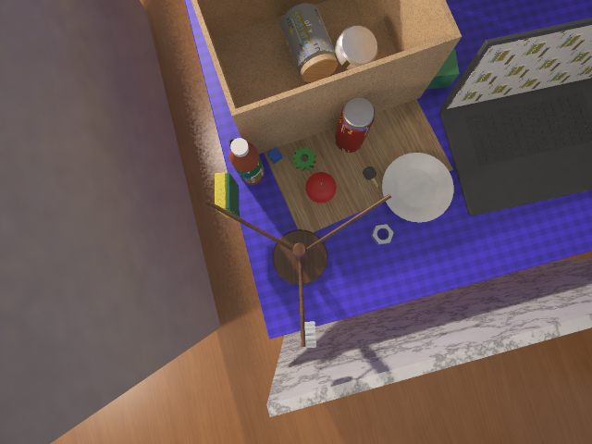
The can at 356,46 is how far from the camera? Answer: 77.2 centimetres
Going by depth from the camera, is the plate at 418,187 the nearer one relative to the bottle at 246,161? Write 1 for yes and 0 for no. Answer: 0
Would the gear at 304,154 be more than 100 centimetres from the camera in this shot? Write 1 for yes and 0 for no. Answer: 0
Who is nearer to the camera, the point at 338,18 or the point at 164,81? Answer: the point at 338,18
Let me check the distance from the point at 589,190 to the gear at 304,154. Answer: 60.6 centimetres
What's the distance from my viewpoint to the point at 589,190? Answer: 80.0 centimetres
